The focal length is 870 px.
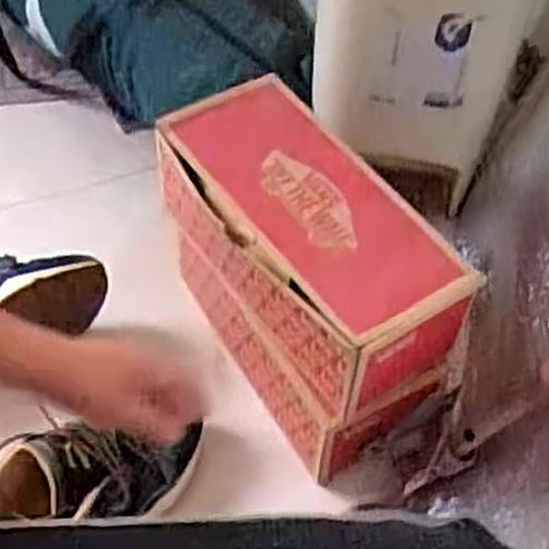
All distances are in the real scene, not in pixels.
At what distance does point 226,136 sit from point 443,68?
227 millimetres

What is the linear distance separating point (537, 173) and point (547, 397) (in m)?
0.272

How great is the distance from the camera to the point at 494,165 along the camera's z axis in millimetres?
980

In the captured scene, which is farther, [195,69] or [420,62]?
[195,69]

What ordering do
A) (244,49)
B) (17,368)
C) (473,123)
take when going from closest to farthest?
(17,368) → (473,123) → (244,49)

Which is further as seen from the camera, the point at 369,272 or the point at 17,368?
the point at 369,272

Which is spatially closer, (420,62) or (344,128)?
(420,62)

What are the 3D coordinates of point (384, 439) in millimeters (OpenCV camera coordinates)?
(109, 163, 841)

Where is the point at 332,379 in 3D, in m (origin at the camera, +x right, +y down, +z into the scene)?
(0.050, 0.091, 0.743)

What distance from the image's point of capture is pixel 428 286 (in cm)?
75.0

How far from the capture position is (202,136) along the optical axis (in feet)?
2.764

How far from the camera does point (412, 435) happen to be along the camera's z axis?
33.53 inches

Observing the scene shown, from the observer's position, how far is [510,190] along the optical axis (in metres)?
0.958

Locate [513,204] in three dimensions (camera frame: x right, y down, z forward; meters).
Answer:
(0.260, -0.075, 0.956)

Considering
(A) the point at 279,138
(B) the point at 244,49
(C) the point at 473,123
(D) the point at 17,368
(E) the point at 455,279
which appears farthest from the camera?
(B) the point at 244,49

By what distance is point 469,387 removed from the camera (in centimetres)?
83.5

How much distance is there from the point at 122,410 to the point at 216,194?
0.945 feet

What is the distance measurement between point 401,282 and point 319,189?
11.8 centimetres

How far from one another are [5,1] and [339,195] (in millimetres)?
796

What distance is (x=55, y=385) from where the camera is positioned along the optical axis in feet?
1.641

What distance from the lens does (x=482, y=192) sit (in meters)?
1.001

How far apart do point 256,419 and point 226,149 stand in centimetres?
26.8

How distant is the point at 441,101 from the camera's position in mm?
913
